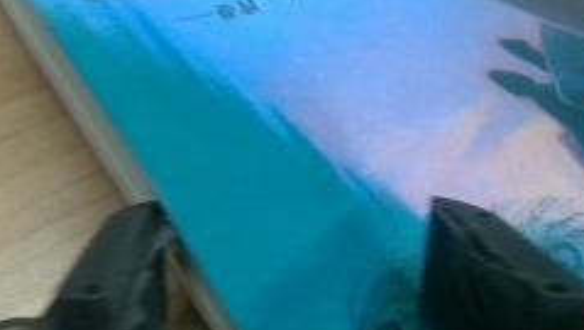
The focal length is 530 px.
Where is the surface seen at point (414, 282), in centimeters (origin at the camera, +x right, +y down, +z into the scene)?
(2.2, 2.2, 10.0)

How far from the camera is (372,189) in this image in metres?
0.106

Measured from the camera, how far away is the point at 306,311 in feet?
0.298

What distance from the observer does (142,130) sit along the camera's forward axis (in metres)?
0.094

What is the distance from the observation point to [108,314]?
0.063 metres

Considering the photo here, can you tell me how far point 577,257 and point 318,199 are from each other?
58mm

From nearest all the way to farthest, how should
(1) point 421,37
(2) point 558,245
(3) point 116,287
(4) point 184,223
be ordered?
(3) point 116,287, (4) point 184,223, (2) point 558,245, (1) point 421,37

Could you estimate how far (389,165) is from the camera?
4.37 inches

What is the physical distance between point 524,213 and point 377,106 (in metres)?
0.039

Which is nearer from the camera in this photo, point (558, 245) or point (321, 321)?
point (321, 321)

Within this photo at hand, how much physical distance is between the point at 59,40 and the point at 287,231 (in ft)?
0.180

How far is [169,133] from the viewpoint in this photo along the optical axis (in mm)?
96

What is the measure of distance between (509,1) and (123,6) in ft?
0.353

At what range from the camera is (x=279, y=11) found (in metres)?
0.125

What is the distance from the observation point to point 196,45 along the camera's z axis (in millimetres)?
109

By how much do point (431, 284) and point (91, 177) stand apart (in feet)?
0.297

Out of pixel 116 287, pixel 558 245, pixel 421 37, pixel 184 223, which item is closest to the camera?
pixel 116 287

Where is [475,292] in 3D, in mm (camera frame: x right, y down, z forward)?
(27, 19, 81)

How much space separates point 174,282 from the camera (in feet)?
0.391

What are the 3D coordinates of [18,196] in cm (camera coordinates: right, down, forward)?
(-6.9, 0.8, 12.8)

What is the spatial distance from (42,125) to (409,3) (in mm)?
102

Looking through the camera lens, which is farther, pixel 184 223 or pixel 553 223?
pixel 553 223

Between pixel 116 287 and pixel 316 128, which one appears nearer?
pixel 116 287
